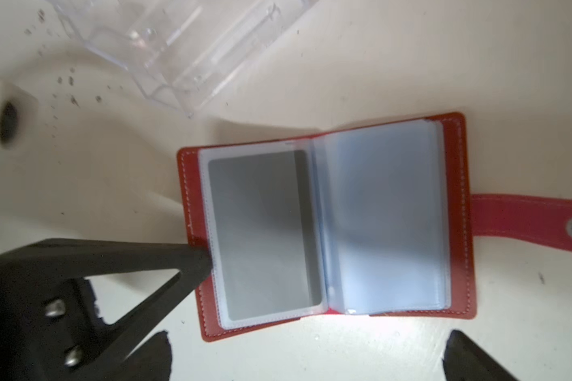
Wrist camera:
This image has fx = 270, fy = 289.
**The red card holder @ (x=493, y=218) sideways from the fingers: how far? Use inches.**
3.9in right

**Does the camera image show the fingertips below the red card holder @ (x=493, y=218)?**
yes

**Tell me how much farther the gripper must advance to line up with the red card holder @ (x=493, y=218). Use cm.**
6.3cm

